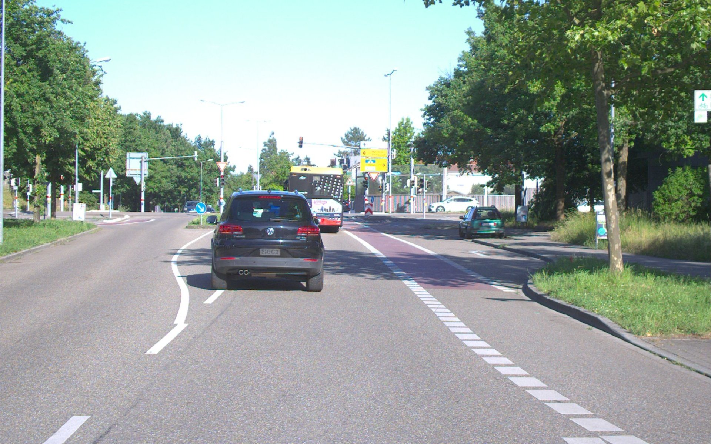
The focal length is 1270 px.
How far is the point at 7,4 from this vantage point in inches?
1720

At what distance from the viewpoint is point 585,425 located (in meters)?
9.03

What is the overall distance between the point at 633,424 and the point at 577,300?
975 centimetres

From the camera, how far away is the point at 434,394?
10475 millimetres

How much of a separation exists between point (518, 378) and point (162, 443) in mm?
4281

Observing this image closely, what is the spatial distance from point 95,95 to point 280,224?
131 ft

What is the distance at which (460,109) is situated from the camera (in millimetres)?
65342

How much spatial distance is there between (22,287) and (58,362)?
33.9 ft

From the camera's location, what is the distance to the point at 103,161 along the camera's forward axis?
220ft

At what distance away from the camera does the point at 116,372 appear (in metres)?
11.2

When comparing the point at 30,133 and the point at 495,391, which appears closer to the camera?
the point at 495,391

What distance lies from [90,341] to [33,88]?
31.1m

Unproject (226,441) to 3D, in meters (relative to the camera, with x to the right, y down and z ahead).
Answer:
(-0.81, 1.43, 8.15)

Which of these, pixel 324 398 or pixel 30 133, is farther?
pixel 30 133

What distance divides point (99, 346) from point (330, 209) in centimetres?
4470

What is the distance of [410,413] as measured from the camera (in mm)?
9395

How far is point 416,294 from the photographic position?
2114 cm

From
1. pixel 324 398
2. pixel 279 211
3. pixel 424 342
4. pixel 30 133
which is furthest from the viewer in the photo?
pixel 30 133

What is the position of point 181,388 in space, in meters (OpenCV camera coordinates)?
(-1.40, 1.39, 10.37)

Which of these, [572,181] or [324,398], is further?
[572,181]

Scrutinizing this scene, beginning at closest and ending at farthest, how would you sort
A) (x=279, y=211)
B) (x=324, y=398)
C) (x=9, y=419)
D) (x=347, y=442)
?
(x=347, y=442)
(x=9, y=419)
(x=324, y=398)
(x=279, y=211)

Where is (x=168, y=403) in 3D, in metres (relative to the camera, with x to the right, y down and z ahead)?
(-1.40, 1.40, 9.64)

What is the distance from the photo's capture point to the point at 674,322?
50.0 ft
